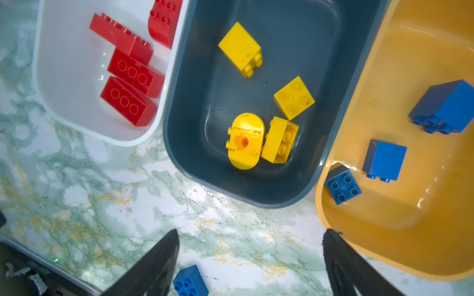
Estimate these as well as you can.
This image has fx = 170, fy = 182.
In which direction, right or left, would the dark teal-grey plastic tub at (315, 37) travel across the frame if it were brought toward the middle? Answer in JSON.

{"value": "left"}

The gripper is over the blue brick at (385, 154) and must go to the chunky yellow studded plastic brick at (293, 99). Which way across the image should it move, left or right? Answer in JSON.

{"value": "left"}

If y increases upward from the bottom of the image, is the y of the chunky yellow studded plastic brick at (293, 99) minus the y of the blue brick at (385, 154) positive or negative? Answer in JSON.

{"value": "positive"}

